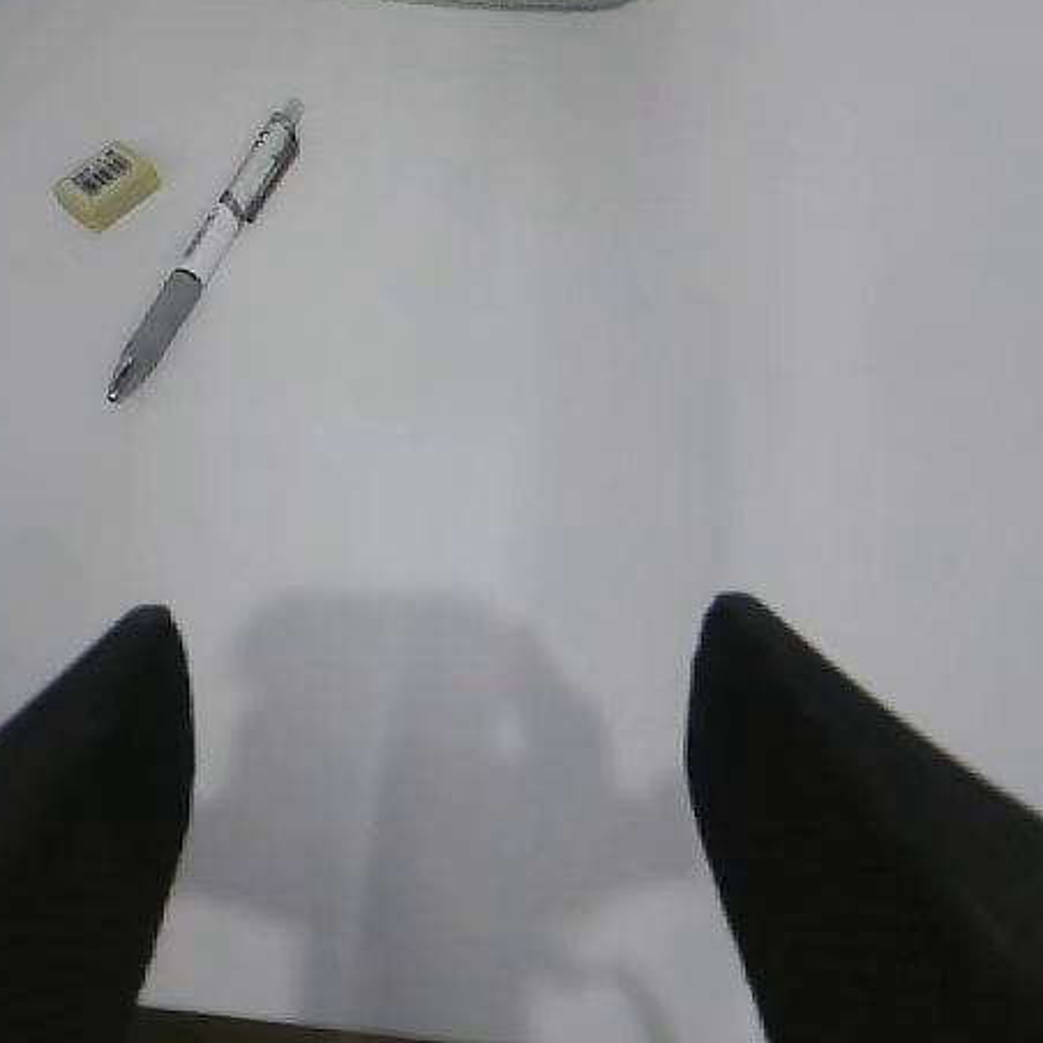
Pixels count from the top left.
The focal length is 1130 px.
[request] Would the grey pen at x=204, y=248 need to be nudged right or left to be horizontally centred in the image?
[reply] Right.
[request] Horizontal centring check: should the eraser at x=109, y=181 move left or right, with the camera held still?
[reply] Right.
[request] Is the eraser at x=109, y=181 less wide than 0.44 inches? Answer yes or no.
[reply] No.
